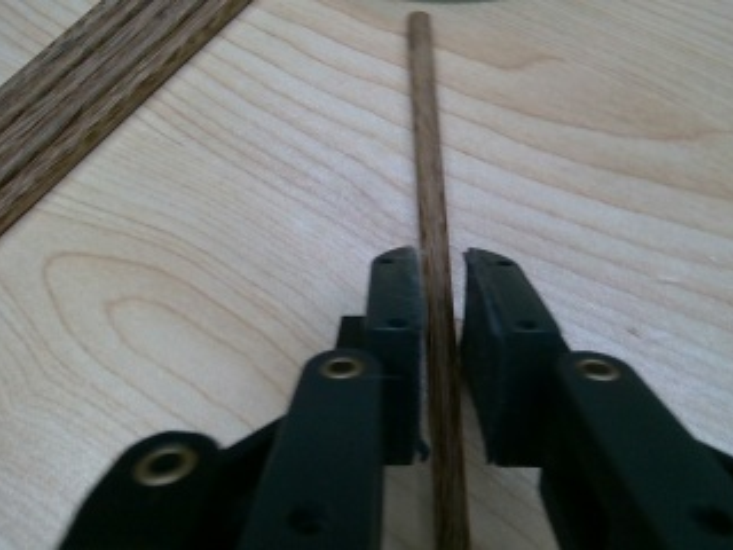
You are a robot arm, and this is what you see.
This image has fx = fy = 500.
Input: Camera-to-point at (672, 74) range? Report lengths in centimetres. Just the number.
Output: 14
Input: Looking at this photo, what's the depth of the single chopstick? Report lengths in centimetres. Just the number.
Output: 12
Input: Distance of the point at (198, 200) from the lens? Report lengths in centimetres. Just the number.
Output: 13
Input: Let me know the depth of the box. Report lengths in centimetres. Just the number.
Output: no box in this image
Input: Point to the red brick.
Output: not in view
